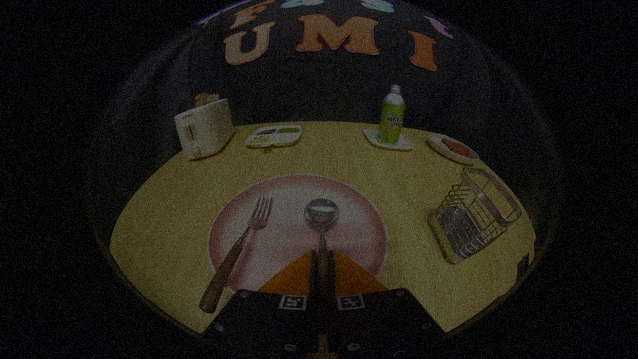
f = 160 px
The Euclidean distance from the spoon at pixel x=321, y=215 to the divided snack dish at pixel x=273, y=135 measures 12.8 inches.
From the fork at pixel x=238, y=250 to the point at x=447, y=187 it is 14.3 inches.
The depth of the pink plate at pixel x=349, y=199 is 8.6 inches.
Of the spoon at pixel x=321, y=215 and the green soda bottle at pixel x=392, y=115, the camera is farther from the green soda bottle.
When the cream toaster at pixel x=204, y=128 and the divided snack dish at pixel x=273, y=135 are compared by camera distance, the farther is the divided snack dish.
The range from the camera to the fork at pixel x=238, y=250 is 5.4 inches.
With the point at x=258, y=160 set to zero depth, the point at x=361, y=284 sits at -10.0 inches.
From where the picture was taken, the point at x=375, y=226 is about 6.9 inches away.
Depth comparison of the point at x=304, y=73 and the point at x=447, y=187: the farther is the point at x=304, y=73.
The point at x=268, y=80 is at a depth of 21.2 inches.
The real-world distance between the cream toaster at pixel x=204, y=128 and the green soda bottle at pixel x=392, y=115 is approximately 18.6 inches.
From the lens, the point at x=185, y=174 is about 11.6 inches away.
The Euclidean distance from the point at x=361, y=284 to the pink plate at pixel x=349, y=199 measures 5.7 inches.
